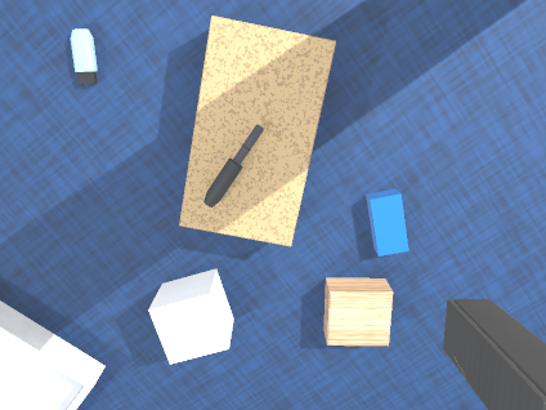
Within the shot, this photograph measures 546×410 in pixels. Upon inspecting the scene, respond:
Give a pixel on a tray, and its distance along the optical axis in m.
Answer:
(8, 374), 0.423 m

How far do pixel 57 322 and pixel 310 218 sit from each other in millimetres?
240

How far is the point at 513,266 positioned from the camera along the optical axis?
400mm

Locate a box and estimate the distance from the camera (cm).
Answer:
[229,111], 31.9 cm

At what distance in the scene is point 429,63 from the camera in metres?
0.357

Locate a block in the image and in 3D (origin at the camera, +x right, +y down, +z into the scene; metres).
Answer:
[192, 316], at (-0.061, 0.084, 0.357)

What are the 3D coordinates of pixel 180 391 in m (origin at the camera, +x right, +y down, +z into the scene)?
(-0.084, 0.170, 0.431)

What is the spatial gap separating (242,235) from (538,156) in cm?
24.2

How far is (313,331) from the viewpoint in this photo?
415mm

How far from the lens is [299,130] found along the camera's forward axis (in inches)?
12.69

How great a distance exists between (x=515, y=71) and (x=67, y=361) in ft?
1.407

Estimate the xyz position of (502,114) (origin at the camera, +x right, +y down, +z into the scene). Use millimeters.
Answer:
(177, -70, 367)

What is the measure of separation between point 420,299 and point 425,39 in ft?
0.695

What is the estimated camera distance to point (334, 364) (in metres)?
0.424

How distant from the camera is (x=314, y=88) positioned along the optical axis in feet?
1.034

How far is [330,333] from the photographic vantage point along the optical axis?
0.383m

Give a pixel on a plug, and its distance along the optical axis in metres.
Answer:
(231,169), 0.318 metres

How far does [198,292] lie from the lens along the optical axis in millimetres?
361
